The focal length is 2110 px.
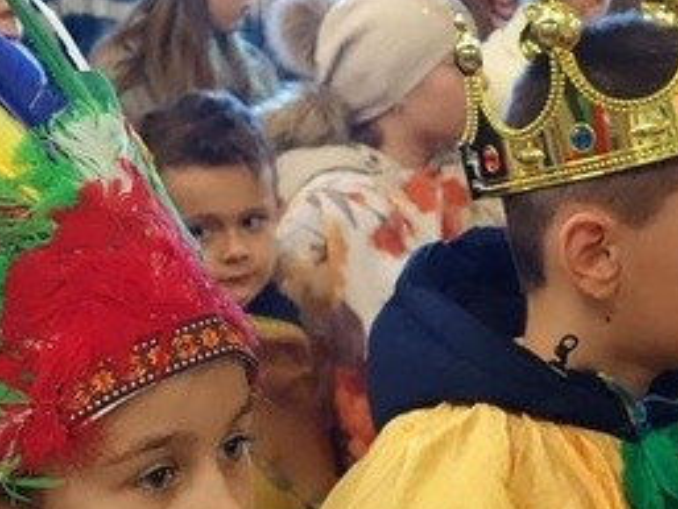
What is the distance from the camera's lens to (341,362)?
3646 mm

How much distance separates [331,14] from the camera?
14.5 ft

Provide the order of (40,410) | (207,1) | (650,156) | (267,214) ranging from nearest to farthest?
(40,410), (650,156), (267,214), (207,1)

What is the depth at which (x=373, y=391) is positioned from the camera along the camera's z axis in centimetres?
245

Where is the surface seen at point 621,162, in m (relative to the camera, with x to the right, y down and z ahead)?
(0.32, -0.10, 2.39)

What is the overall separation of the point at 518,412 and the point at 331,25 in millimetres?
2157

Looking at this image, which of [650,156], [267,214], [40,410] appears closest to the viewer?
[40,410]

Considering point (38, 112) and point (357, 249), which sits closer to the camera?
point (38, 112)

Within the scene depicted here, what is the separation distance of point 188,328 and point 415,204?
83.8 inches

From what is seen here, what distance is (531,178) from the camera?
8.02 feet

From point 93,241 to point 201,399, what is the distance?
0.17 metres

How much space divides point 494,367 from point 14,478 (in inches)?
25.9

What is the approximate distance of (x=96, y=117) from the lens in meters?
1.95

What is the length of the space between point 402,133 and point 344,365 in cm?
73

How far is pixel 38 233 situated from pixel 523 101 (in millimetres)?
776

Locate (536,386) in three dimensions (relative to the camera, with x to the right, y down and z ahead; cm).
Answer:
(22, 15, 233)

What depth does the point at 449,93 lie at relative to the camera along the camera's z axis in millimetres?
4196

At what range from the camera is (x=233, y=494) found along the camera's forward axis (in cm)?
193

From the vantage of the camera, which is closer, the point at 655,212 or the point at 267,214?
the point at 655,212

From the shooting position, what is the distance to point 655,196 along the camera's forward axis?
238 centimetres

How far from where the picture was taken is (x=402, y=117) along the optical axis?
422 centimetres

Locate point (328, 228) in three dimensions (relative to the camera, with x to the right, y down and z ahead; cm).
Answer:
(-2, -5, 385)
